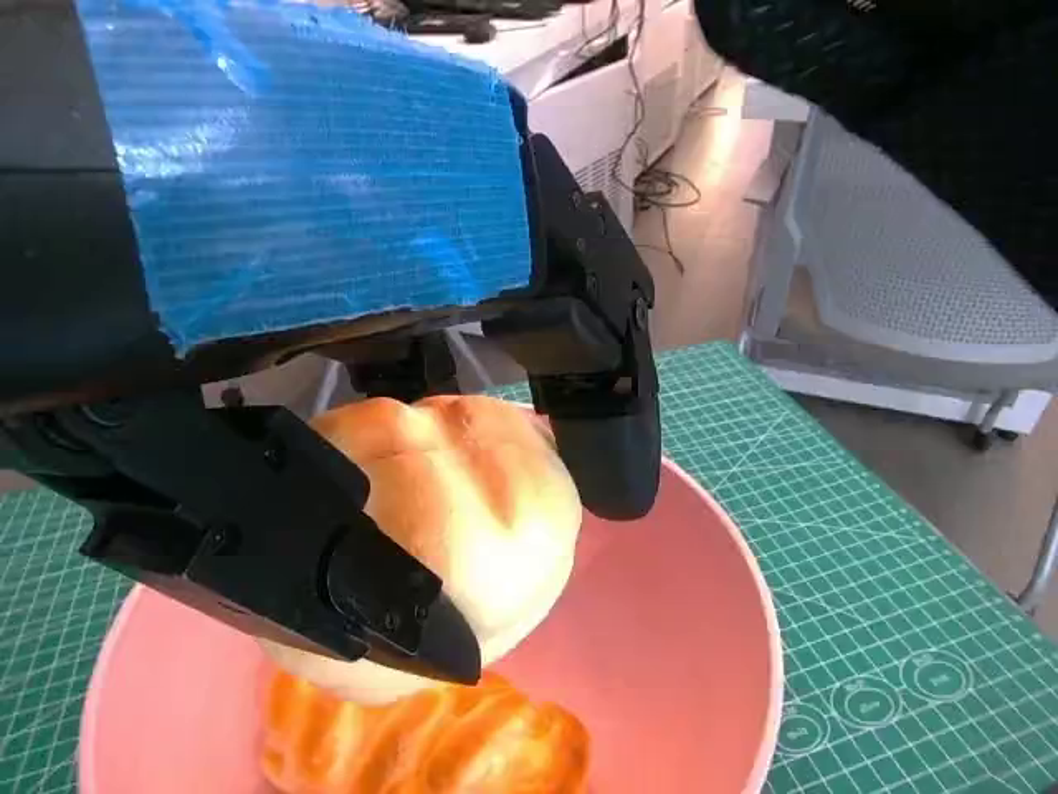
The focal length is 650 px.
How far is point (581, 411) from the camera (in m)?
0.132
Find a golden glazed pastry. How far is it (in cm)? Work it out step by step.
Pixel: (430, 746)
Edges: (265, 732), (586, 732)
Span in the image = 586 − 265 = 321 px
Actual span ≈ 10.1 cm
Depth = focal length × actual span / span in the image = 650 × 10.1 / 321 = 20.5 cm
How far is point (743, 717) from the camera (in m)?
0.179
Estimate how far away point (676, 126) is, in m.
2.741
